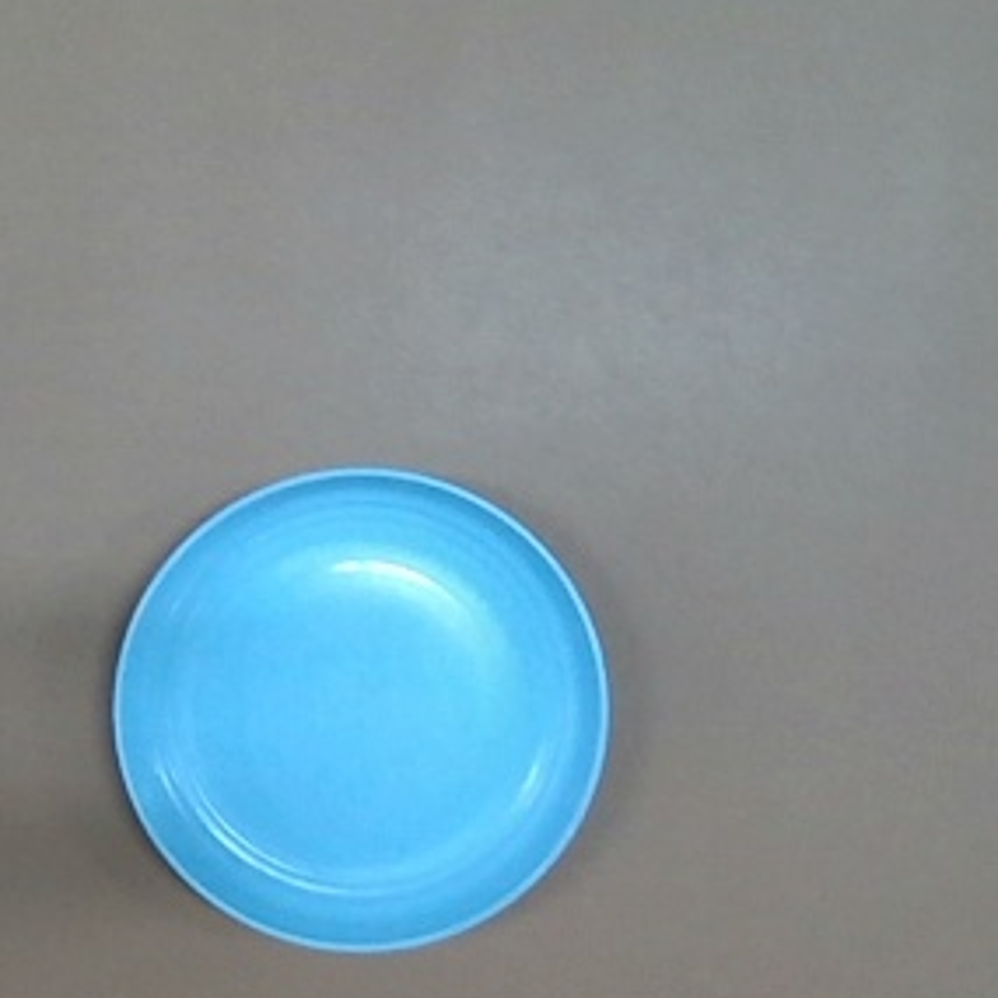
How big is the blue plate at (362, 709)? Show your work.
Real span ≈ 20.1 cm
Edge pixels: (113, 710), (611, 710)
Apparent span = 611 - 113 = 498 px
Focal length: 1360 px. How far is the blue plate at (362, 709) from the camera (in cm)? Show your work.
Depth = focal length × real span / apparent span = 1360 × 20.1 / 498 = 54.9 cm
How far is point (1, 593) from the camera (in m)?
0.562
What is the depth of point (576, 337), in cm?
54.5
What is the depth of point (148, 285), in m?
0.542
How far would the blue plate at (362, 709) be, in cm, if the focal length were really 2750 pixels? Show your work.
Depth = focal length × real span / apparent span = 2750 × 20.1 / 498 = 111.0 cm
